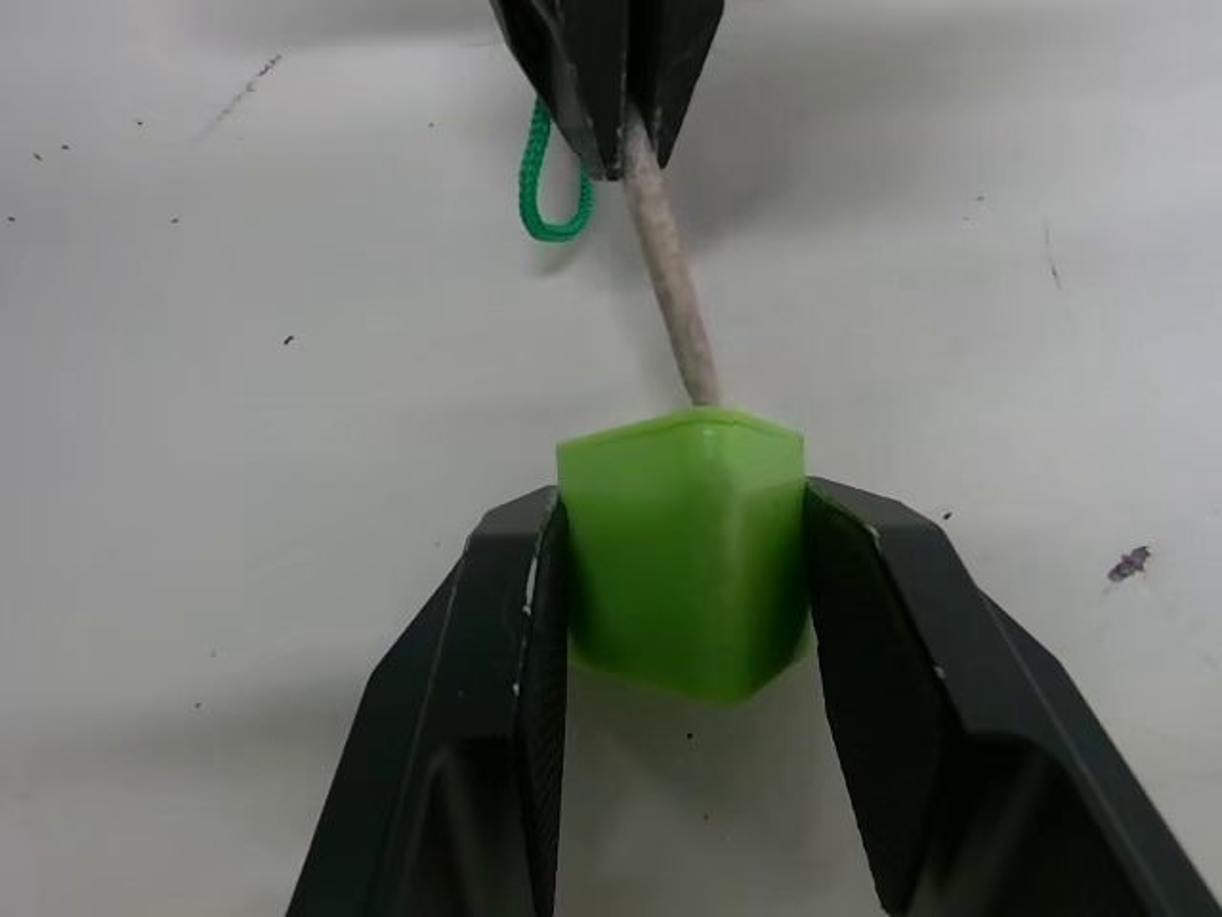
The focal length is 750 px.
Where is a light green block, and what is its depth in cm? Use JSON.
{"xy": [684, 545], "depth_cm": 8.1}
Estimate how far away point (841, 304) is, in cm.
10.9
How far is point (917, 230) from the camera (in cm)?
11.3
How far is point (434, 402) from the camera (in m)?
0.104
